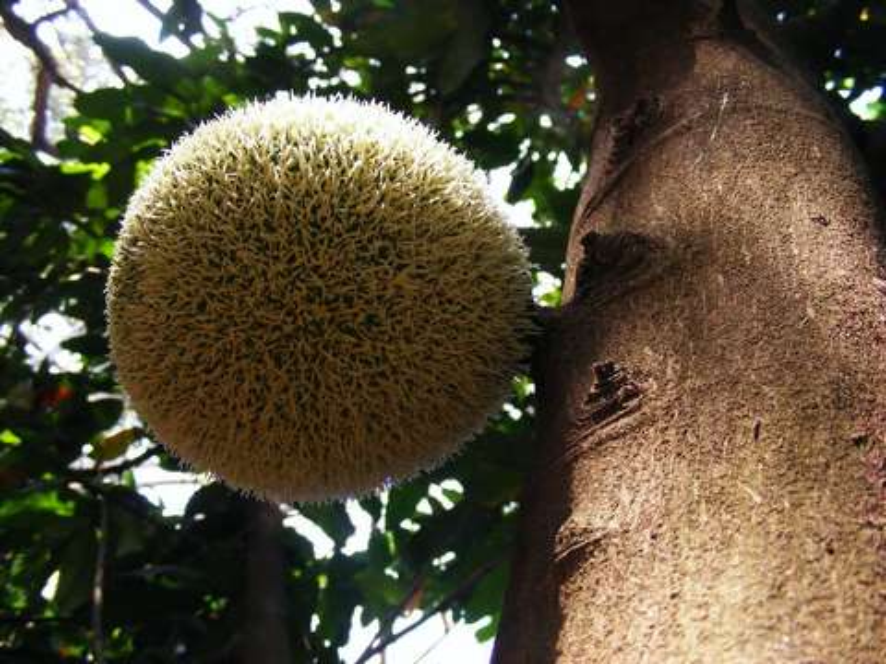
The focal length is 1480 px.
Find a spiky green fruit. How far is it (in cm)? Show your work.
Pixel: (314, 297)
Edge pixels: (107, 294), (528, 305)
Apparent size = sqrt((528 - 107)^2 + (305 - 294)^2) = 421 px
True size: about 20.9 cm
Distance from the camera = focal length * true size / apparent size = 1480 * 20.9 / 421 = 73.5 cm
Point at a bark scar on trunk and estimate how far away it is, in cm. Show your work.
Pixel: (615, 264)
Edge pixels: (576, 283), (658, 242)
Apparent size = sqrt((658 - 576)^2 + (283 - 242)^2) = 92 px
True size: about 4.3 cm
Distance from the camera = focal length * true size / apparent size = 1480 * 4.3 / 92 = 69.2 cm
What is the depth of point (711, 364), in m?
0.63
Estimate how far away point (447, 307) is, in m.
0.73
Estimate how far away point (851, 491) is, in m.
0.58
